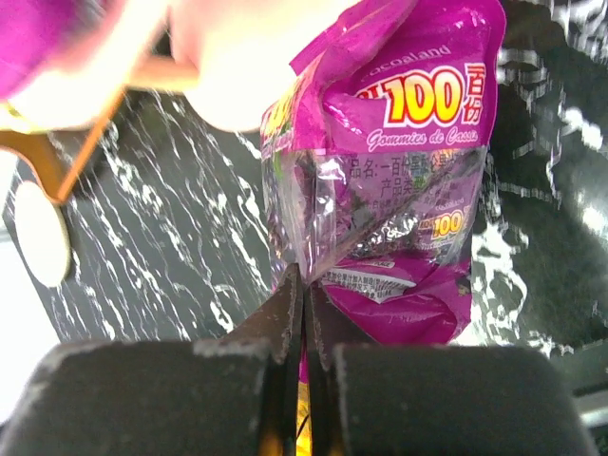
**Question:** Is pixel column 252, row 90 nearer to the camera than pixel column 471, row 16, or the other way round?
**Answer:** Pixel column 471, row 16

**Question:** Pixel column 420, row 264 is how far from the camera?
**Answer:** ~0.165 metres

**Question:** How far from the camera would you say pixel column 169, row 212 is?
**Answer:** ~0.498 metres

